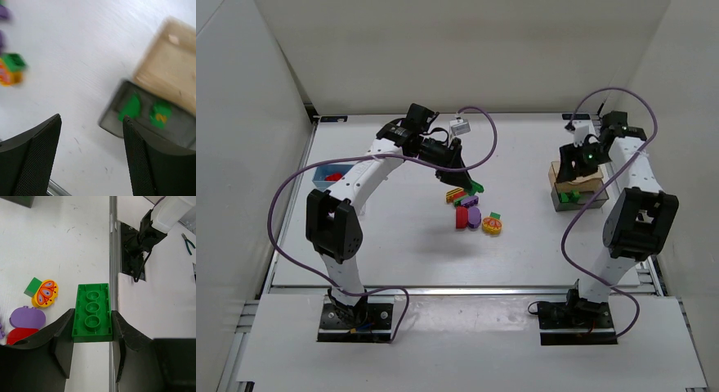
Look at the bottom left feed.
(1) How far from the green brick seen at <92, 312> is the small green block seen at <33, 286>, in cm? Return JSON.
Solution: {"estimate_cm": 23}
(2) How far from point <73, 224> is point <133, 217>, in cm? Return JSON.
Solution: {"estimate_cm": 28}
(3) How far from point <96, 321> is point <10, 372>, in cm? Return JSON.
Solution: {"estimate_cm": 9}
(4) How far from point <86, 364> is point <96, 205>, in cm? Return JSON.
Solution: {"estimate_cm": 48}
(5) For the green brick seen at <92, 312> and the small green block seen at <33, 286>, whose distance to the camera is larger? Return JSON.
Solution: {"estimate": "small green block"}
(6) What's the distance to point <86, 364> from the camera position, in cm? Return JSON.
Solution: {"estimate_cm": 38}
